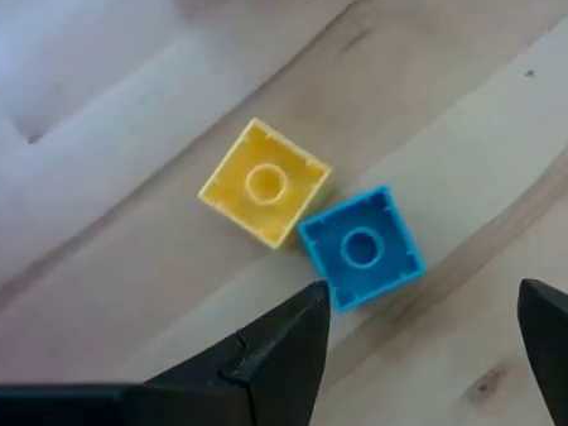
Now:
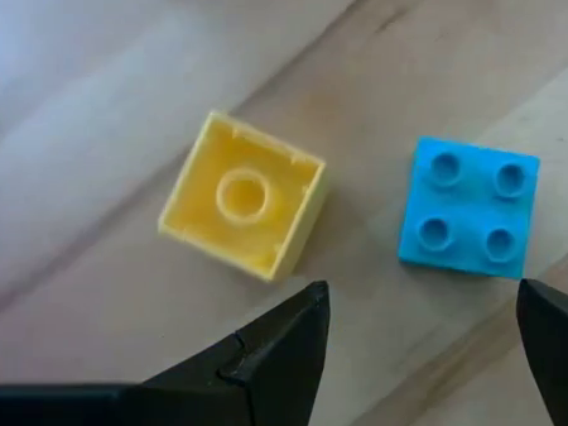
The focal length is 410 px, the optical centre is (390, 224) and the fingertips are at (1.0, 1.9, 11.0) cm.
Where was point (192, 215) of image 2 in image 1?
[225, 192]
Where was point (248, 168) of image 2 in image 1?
[272, 164]
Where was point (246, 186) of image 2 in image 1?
[269, 177]
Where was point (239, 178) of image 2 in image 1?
[265, 171]
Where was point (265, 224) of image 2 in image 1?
[279, 206]
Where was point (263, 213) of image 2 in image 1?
[278, 198]
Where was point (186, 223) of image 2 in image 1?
[220, 198]
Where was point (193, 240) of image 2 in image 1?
[224, 211]
